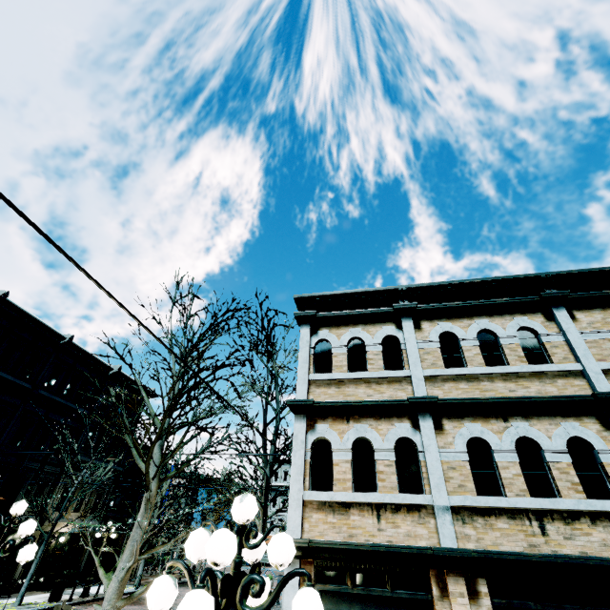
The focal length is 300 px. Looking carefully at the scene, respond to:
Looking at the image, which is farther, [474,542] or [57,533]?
[57,533]

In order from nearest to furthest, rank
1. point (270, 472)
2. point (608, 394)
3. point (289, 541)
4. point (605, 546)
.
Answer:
point (289, 541) < point (605, 546) < point (608, 394) < point (270, 472)

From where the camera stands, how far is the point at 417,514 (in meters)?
6.23

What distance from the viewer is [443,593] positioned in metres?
5.48

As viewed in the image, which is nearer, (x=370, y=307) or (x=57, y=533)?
(x=370, y=307)

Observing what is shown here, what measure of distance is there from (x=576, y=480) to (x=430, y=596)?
3633 mm

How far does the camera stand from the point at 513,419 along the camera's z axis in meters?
6.93

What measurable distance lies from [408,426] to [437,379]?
1.45 m

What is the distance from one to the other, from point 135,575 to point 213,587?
36.2 metres

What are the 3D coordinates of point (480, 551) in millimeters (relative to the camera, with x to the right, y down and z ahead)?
(3207, 4493, 5562)

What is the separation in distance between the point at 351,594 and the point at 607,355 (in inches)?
311

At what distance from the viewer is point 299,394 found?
26.7 feet

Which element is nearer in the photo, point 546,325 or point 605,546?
point 605,546

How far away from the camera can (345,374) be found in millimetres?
8297

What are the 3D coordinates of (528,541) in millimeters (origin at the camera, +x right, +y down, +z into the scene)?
(4154, 4402, 5668)

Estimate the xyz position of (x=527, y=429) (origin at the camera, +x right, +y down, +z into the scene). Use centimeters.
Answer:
(491, 274, 673)

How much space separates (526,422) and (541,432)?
0.31 meters

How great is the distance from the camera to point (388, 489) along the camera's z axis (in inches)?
259

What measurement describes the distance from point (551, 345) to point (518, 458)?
306cm

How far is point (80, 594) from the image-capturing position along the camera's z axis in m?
19.0

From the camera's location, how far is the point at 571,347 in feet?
24.8

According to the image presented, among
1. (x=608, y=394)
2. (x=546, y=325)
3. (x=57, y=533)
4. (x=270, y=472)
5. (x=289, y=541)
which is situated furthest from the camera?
(x=57, y=533)

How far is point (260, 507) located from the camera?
1468 cm
